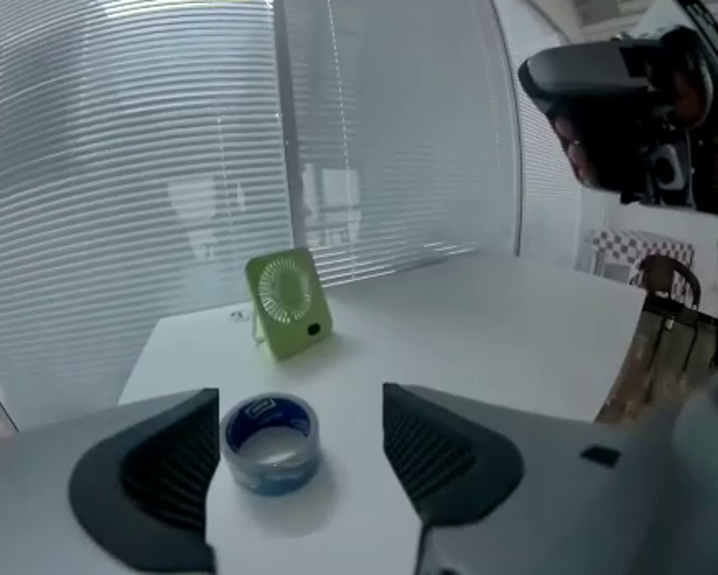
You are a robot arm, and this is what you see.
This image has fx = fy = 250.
When the point at [142, 368] and the point at [519, 297] are compared by camera distance, the farther is the point at [519, 297].
From the viewpoint of this photo, the point at [214, 46] is 31 cm away.
The estimated depth of the point at [330, 498] from the camera is 17 cm.
From the lens, the fan located at [290, 305] is about 37 cm away.
